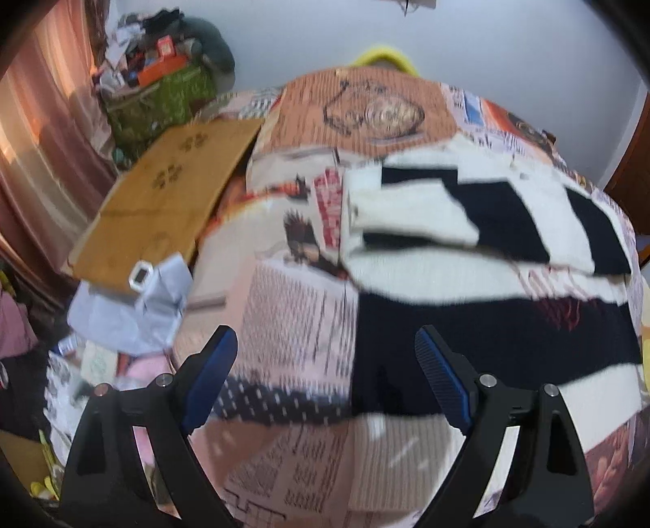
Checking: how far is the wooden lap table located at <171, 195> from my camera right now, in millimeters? About 402 mm
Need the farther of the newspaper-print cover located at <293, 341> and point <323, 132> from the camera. Point <323, 132>
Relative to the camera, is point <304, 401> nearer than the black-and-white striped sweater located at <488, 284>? Yes
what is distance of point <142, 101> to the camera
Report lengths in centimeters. About 80.0 cm
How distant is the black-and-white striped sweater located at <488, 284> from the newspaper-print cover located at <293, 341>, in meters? About 0.181 m
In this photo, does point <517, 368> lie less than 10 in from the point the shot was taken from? Yes
